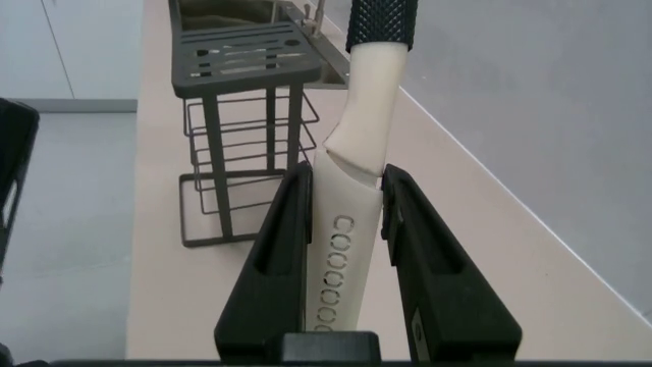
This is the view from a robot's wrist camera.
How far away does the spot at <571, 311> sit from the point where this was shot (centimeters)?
36.2
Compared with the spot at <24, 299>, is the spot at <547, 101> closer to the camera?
yes
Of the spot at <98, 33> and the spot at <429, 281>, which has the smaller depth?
spot at <429, 281>
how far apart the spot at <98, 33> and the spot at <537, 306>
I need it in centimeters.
156.9
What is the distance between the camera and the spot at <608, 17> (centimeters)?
38.4
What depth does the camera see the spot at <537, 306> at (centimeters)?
36.2
